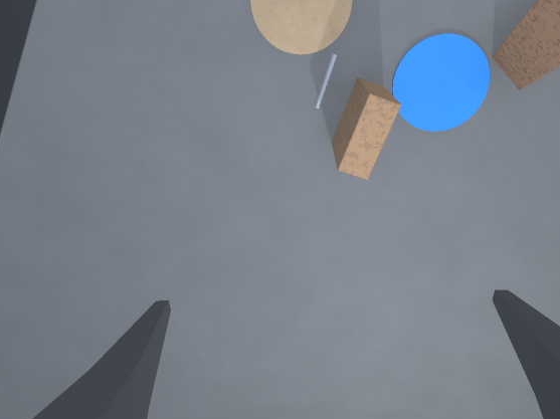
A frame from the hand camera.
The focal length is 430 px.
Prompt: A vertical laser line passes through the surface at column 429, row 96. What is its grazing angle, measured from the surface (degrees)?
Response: 90

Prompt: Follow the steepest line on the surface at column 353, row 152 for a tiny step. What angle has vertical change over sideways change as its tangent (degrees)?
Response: 1

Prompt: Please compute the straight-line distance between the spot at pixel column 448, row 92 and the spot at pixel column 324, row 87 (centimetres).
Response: 12.6

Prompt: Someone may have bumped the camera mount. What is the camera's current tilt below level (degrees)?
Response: 63

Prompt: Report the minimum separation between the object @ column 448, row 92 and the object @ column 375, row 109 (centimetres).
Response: 0.8

